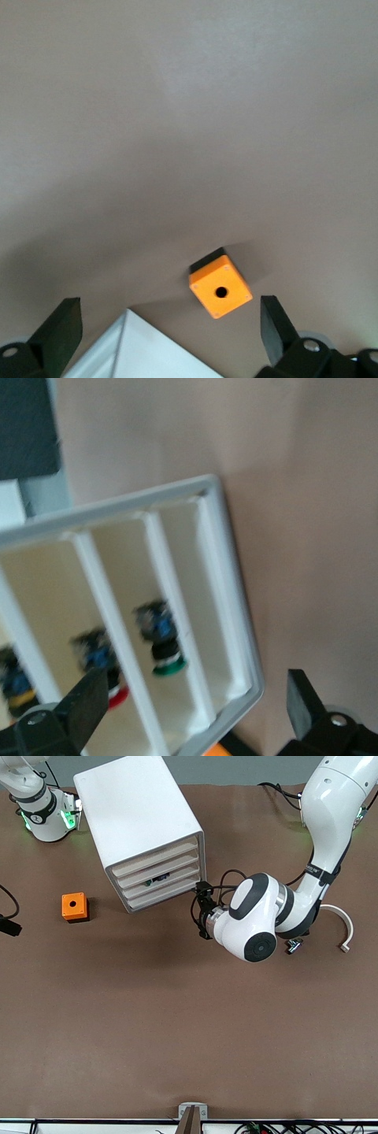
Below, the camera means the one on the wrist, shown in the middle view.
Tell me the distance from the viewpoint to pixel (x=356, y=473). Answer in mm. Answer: 222 mm
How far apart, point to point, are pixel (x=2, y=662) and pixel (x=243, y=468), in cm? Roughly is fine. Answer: 28 cm
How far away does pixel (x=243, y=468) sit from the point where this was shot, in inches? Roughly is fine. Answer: 12 in
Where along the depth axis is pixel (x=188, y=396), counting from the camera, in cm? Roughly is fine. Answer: 33 cm
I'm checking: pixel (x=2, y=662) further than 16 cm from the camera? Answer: yes
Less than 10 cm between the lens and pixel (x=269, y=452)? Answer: no
